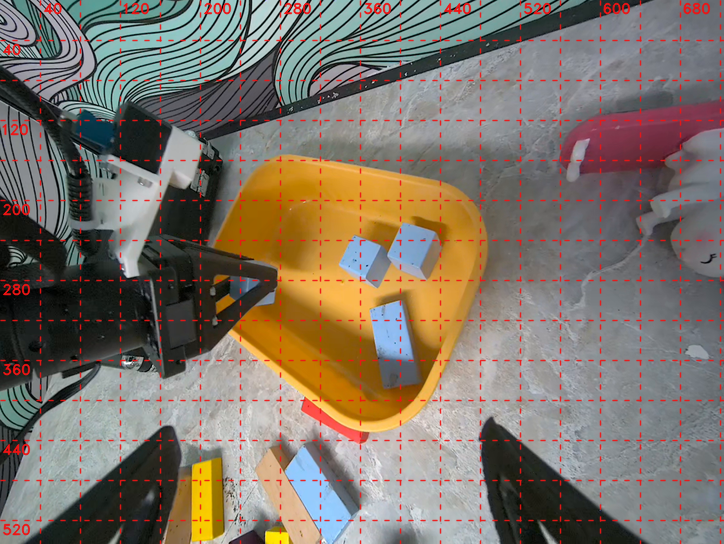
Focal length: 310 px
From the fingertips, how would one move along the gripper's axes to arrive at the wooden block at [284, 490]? left: 1.3 inches, down: 7.0 inches, forward: 3.5 inches
